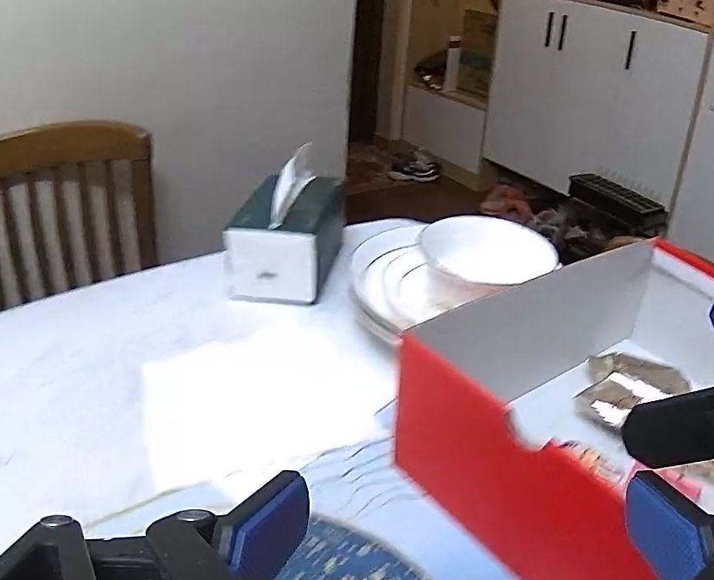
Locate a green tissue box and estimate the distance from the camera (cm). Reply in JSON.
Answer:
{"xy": [285, 235], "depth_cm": 54.8}

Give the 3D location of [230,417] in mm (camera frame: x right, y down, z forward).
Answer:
(-94, 91, 445)

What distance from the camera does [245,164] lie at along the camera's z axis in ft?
4.378

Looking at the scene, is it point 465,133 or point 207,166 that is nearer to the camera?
point 207,166

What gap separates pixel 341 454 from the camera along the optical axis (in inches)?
16.47

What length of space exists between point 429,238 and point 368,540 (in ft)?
0.842

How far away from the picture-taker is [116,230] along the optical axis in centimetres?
115.6

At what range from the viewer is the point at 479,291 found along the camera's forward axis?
18.18 inches

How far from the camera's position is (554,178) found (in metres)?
2.421

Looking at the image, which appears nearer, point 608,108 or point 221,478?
point 221,478

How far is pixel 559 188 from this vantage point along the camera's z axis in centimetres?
242.0

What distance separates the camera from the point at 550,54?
2267 mm

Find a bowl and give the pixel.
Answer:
(468, 269)

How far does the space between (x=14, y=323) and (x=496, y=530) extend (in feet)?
1.578

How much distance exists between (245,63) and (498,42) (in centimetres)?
163.6

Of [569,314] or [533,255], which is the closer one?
[569,314]

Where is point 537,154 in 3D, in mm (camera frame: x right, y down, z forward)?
(736, -572, 2471)

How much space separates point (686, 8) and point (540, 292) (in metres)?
2.010

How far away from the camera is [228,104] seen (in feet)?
4.087
